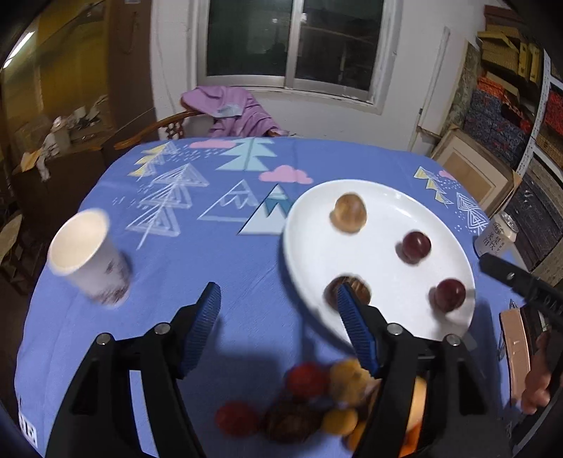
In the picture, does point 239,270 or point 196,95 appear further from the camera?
point 196,95

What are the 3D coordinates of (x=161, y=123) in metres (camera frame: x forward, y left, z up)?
(0.773, 0.516, 0.484)

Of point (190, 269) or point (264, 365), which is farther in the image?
point (190, 269)

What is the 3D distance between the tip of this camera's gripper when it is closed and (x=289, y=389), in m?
0.082

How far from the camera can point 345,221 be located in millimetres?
246

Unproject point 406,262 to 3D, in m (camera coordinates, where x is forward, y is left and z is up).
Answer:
(0.239, -0.164, -0.038)

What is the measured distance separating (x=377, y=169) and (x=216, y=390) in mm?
452

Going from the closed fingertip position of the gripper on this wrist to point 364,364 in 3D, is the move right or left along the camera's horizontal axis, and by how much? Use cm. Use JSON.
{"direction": "right", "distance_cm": 3.3}

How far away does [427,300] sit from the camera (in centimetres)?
19.9

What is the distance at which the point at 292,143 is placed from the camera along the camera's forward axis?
42.7 cm

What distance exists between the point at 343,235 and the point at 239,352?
0.179m

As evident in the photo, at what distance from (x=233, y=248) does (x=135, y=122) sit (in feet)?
3.403

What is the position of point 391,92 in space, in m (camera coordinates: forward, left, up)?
(0.982, -0.690, 0.850)

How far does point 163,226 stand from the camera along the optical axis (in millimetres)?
255

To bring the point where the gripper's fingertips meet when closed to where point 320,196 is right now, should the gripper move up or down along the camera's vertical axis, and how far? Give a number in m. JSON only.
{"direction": "up", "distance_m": 0.080}

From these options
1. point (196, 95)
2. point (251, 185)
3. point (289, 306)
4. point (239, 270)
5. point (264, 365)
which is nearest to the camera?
point (264, 365)

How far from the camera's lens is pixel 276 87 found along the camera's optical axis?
1.091 m

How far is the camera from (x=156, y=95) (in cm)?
93.6

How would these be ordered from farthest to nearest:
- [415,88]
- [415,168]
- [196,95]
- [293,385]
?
[415,88]
[196,95]
[415,168]
[293,385]

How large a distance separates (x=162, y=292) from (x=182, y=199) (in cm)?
14.9

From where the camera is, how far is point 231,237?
252 millimetres

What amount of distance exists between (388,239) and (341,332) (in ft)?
0.552

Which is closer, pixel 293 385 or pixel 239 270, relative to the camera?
pixel 293 385

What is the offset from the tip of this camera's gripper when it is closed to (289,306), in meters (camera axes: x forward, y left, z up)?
(0.068, -0.011, -0.036)

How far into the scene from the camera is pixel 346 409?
0.116m

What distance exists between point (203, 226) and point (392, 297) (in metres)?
0.238

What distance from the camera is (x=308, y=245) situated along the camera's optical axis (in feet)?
0.778
